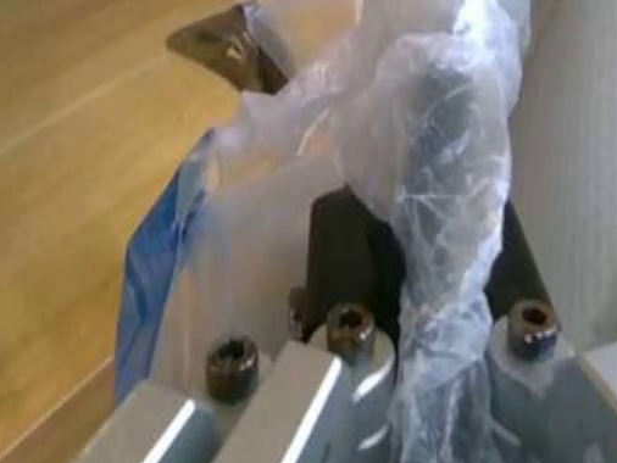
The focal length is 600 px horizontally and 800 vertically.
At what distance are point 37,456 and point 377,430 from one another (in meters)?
0.294

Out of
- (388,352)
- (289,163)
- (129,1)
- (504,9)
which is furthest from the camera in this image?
(129,1)

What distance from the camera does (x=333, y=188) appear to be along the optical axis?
0.135 m

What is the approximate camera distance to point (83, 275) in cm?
35.3

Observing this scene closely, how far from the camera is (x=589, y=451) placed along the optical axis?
0.279ft

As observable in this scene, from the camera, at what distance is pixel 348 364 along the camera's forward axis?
9.9cm

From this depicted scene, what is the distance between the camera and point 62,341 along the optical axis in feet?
1.102

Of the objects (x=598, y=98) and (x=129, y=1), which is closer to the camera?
(x=598, y=98)

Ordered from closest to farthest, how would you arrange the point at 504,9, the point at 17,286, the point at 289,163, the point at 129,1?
the point at 504,9 → the point at 289,163 → the point at 17,286 → the point at 129,1

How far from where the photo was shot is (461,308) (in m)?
0.103

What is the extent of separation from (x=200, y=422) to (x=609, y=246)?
0.294 ft

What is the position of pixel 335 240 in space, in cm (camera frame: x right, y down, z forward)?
(0.6, 0.1, 11.9)

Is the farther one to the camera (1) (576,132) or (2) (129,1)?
(2) (129,1)

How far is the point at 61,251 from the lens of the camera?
1.169 ft

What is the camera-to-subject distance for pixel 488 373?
0.335ft

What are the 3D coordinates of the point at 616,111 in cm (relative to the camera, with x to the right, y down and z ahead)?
(6.7, -2.0, 12.5)

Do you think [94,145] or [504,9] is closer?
[504,9]

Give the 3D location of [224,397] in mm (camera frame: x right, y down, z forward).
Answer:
(-13, 20, 97)

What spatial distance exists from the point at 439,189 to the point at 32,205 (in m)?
0.315

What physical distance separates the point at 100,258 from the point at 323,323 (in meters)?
0.283

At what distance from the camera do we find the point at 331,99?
147 millimetres

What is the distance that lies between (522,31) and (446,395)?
65mm

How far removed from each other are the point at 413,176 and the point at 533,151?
44 mm
